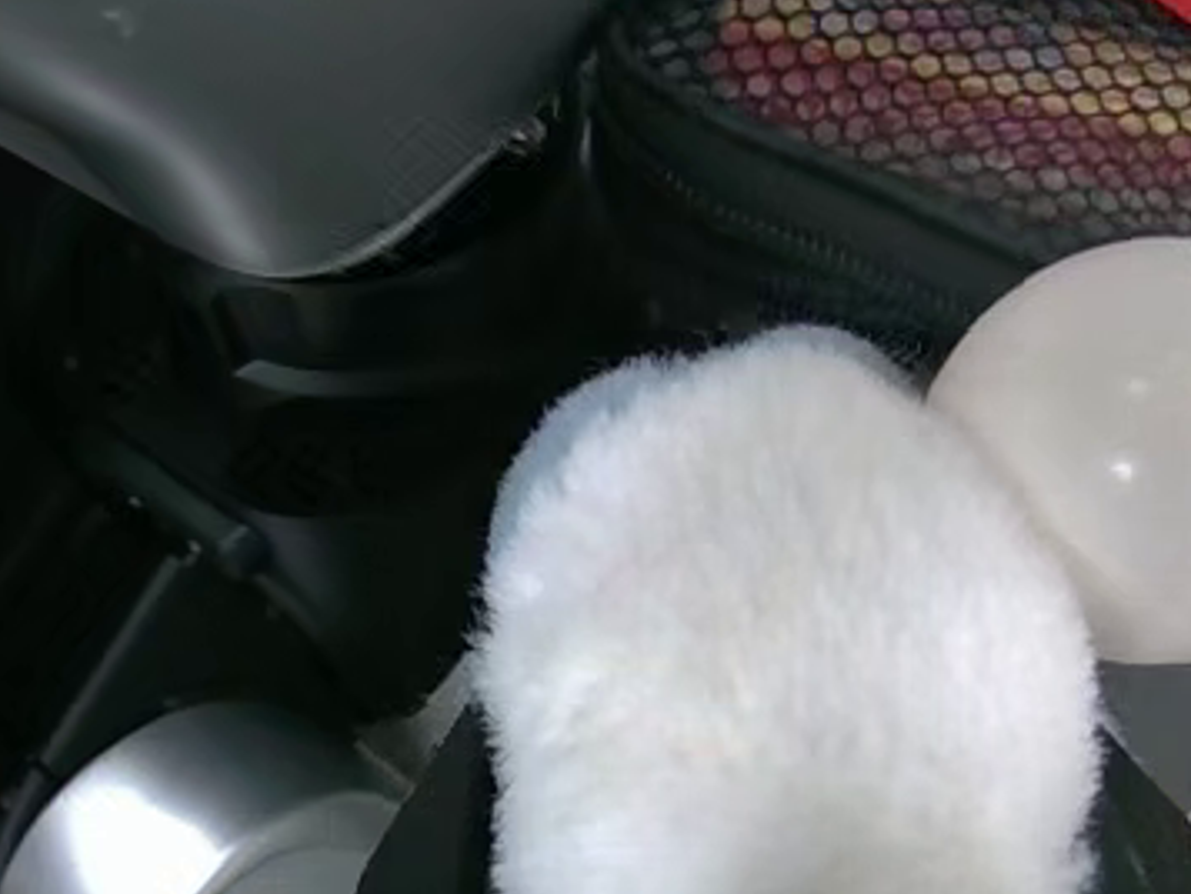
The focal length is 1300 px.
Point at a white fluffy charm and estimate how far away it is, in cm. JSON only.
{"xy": [802, 755], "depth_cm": 6.5}
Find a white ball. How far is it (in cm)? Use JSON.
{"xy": [1169, 441], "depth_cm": 8.3}
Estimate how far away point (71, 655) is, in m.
0.233
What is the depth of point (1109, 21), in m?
0.172
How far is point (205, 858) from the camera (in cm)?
22.0
